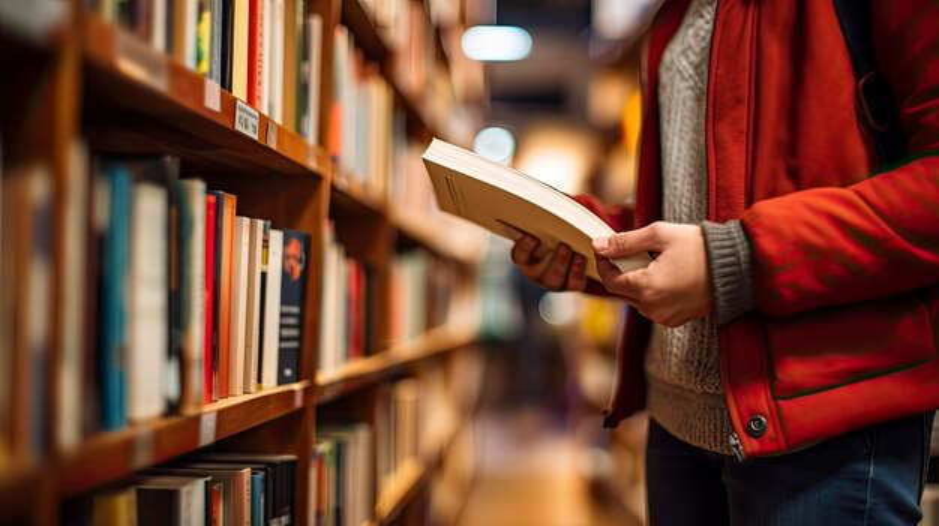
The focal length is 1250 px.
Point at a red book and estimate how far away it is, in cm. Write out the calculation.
Pixel: (209, 307)
Edges: (207, 402), (210, 195)
Apparent size = sqrt((210 - 207)**2 + (402 - 195)**2) = 207 px
Physical size ~ 19.0 cm
Distance from the camera = focal length * physical size / apparent size = 1250 * 19.0 / 207 = 114.7 cm
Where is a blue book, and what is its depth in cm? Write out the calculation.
Pixel: (114, 292)
Edges: (111, 427), (114, 164)
Apparent size = sqrt((114 - 111)**2 + (427 - 164)**2) = 263 px
Physical size ~ 19.7 cm
Distance from the camera = focal length * physical size / apparent size = 1250 * 19.7 / 263 = 93.6 cm
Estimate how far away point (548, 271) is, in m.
1.36
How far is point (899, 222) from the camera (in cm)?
99.2
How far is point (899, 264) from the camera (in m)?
0.99
